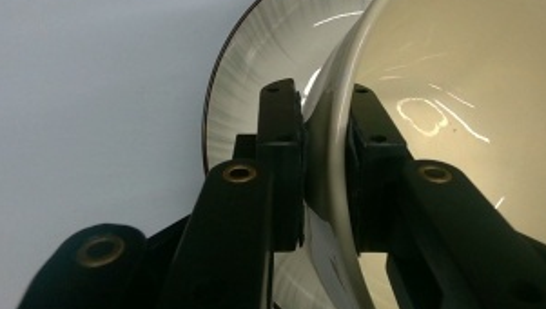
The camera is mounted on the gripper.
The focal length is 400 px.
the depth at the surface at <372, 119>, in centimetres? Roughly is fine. approx. 9 centimetres
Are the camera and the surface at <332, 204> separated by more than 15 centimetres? no
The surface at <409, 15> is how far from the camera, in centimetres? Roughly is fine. approx. 13 centimetres
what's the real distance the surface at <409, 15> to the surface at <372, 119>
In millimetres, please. approx. 62 millimetres
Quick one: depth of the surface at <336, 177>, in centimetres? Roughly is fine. approx. 9 centimetres
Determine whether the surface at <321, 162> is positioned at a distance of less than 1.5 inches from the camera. no
